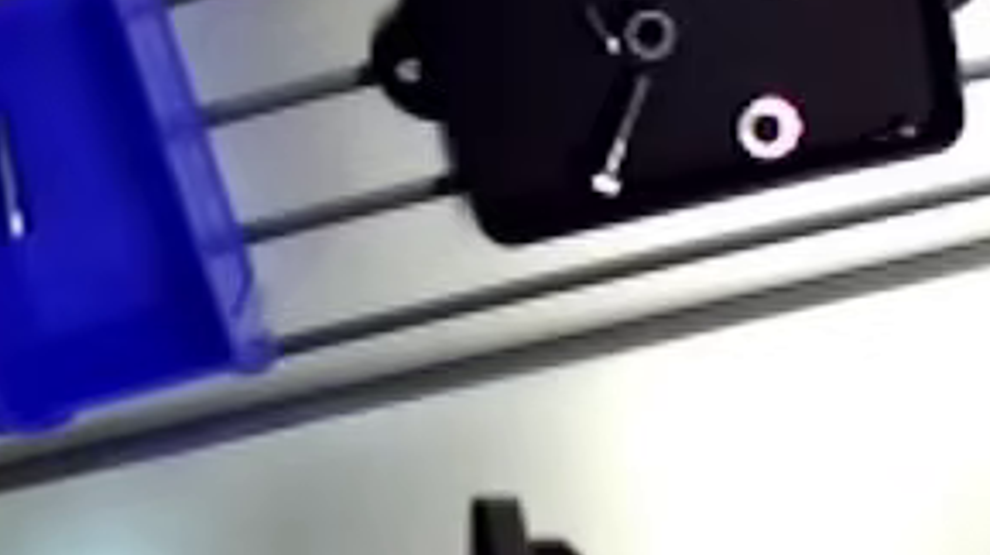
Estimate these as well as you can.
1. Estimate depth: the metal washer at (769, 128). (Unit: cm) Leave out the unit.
49.2
